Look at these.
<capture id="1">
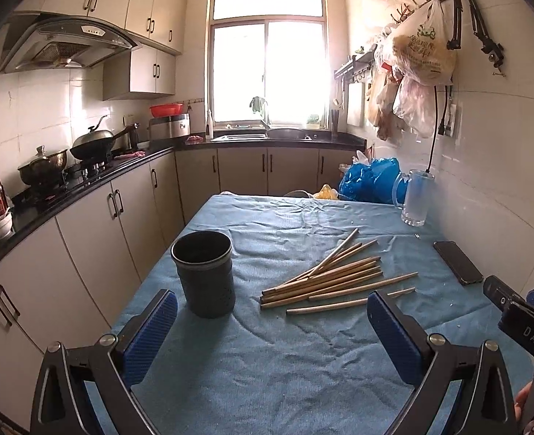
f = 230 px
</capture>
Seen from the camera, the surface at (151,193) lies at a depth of 130.9 centimeters.
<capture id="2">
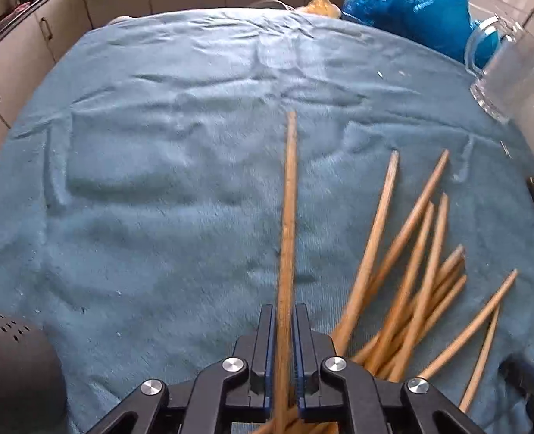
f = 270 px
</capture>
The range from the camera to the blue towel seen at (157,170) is 16.6 centimeters.
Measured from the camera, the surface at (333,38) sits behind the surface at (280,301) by 13.4 centimeters.
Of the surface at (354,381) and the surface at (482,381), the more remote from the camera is the surface at (482,381).
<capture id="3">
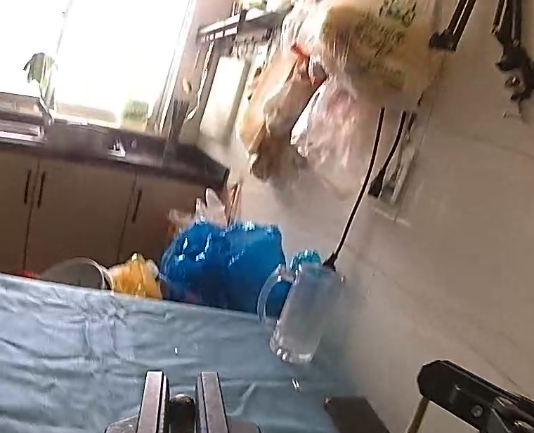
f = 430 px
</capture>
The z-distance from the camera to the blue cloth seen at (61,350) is 48.5 centimeters.
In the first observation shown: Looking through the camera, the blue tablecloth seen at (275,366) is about 22.2 centimeters away.
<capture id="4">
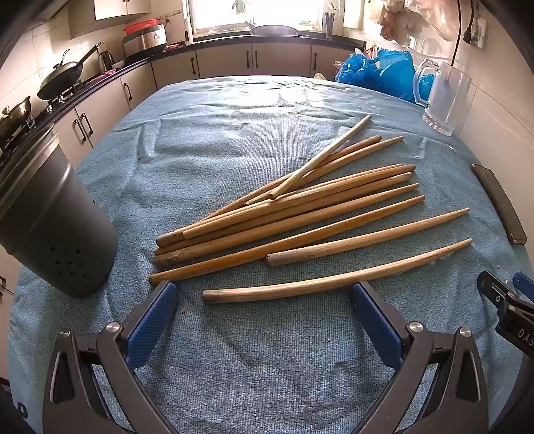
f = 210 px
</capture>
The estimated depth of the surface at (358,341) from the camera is 9.2 centimeters.
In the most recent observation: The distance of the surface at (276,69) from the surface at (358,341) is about 140.5 centimeters.
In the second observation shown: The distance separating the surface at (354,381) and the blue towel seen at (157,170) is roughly 16.3 centimeters.
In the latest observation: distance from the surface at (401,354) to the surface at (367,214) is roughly 10.3 centimeters
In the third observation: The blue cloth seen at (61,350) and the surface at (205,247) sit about 51.8 centimeters from each other.
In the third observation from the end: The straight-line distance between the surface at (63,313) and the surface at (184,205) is 10.6 centimeters.
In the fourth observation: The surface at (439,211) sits 14.8 centimeters from the camera.
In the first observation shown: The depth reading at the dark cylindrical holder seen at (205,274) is 25.3 centimeters.
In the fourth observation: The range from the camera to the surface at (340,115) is 24.3 centimeters.
